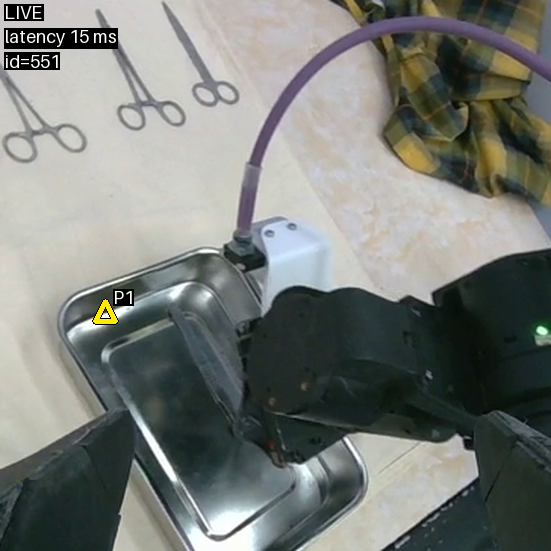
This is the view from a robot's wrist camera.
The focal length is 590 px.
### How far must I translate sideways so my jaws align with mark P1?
left 0.156m

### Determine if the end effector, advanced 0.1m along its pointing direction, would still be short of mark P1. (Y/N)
Y

